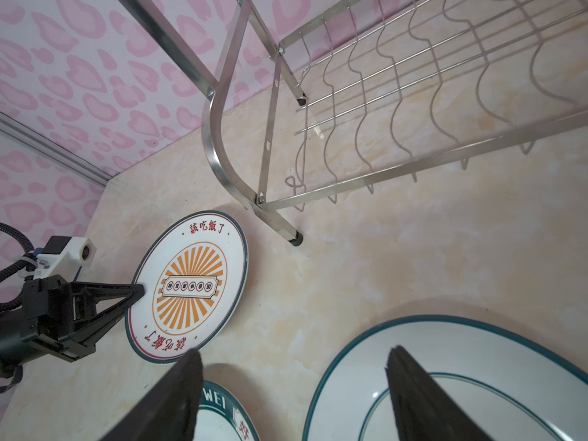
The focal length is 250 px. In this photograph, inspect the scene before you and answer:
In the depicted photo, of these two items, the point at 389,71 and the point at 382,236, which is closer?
the point at 382,236

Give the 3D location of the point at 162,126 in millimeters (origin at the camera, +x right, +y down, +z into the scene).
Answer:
(-329, -220, 613)

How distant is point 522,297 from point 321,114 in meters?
0.30

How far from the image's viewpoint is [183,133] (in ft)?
2.06

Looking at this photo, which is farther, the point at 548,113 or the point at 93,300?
the point at 93,300

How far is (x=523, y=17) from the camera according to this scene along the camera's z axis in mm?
265

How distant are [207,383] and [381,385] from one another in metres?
0.17

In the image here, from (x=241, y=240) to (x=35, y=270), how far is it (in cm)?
27.3

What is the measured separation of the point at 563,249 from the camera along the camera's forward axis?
17.5 centimetres

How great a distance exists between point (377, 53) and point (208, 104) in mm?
272

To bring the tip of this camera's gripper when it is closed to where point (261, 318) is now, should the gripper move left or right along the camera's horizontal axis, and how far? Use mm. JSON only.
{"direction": "left", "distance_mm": 35}

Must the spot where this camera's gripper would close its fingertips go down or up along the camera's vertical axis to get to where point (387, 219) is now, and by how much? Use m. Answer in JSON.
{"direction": "up", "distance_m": 0.051}

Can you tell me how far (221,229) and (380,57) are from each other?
1.038 ft

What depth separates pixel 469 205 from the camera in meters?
0.22

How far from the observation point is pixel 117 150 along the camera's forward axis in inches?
27.02

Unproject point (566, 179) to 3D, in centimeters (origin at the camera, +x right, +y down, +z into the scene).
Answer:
(20.8, -2.9, 19.0)

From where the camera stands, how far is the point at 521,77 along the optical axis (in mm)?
240

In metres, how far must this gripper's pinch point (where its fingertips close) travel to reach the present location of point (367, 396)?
0.14

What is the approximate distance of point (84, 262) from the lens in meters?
0.34

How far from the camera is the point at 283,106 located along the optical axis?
42.8 cm

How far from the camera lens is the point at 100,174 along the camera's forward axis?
2.498 feet

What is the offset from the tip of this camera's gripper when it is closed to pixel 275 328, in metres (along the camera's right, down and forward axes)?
(-0.018, 0.056, 0.167)

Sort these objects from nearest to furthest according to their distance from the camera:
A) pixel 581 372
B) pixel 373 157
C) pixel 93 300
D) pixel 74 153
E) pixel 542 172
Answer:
pixel 581 372 → pixel 542 172 → pixel 373 157 → pixel 93 300 → pixel 74 153

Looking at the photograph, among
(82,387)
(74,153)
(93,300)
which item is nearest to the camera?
(93,300)

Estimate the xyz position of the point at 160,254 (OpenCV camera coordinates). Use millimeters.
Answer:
(-192, 46, 351)

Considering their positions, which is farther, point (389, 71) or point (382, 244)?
point (389, 71)

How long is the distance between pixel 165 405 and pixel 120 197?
0.71 metres
